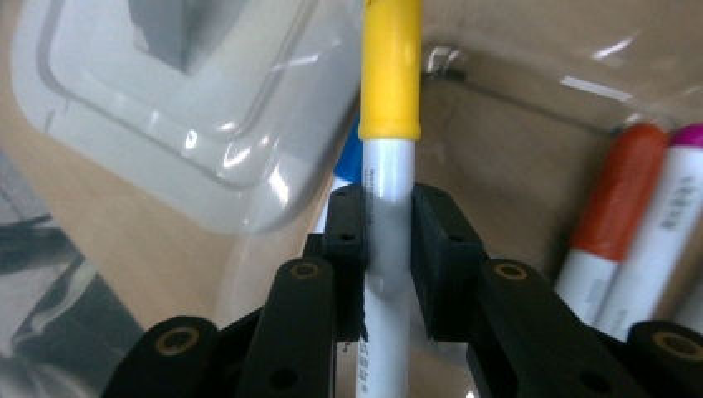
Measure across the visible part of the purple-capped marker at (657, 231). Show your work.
Real span ≈ 1.6 cm
Edges: (641, 224), (686, 244)
Span in the image = √((686 - 641)² + (244 - 224)²) = 49 px
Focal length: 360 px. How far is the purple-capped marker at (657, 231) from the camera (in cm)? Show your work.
Depth = focal length · real span / span in the image = 360 · 1.6 / 49 = 11.8 cm
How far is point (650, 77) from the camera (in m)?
0.134
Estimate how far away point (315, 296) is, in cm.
6.6
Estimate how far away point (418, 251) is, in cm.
9.2
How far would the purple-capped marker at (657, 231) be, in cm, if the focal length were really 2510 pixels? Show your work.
Depth = focal length · real span / span in the image = 2510 · 1.6 / 49 = 82.0 cm
